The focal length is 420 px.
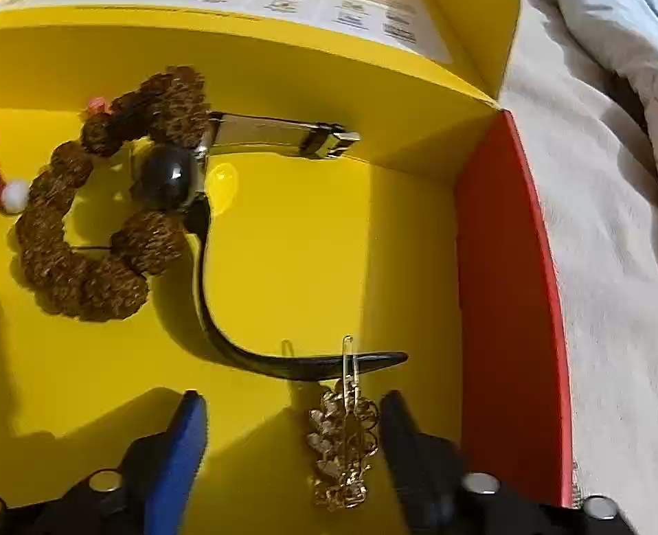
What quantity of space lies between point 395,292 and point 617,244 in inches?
6.56

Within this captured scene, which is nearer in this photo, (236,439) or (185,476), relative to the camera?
(185,476)

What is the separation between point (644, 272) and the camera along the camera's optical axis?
0.702 ft

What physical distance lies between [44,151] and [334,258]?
0.493 feet

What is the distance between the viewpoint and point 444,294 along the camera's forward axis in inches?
6.65

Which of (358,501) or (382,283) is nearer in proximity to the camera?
(358,501)

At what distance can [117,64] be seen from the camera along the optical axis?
16.6 centimetres

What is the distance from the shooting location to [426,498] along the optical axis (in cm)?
7.2

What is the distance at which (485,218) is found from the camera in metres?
0.166

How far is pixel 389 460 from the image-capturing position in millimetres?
95

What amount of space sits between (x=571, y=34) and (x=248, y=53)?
1.466 feet

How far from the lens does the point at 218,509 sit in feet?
0.350

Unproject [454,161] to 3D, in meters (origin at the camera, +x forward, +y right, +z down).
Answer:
(0.195, 0.061, -0.051)

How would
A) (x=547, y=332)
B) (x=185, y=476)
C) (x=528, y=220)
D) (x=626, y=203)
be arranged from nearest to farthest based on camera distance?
(x=185, y=476) → (x=547, y=332) → (x=528, y=220) → (x=626, y=203)

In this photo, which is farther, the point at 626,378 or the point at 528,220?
the point at 626,378

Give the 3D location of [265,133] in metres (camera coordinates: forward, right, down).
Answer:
(0.174, -0.026, -0.057)

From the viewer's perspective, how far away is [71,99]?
0.592 feet

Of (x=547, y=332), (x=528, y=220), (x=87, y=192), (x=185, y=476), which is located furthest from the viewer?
(x=87, y=192)

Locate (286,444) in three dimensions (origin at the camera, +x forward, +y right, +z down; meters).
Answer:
(0.122, -0.012, 0.054)

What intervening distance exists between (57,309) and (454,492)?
137mm

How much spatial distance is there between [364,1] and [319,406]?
0.240 meters

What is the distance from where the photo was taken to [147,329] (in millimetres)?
132

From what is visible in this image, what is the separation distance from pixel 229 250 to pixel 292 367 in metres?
0.056
